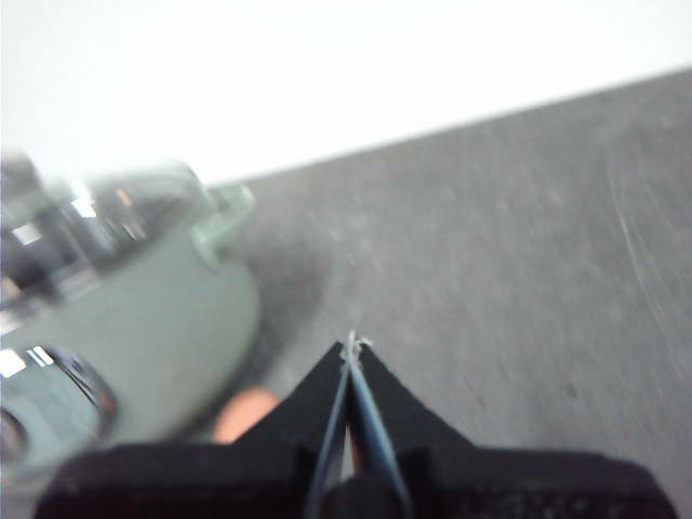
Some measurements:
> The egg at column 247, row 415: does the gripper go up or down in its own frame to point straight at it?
Down.
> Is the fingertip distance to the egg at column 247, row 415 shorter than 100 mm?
No.
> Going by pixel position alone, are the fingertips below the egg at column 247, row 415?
No.
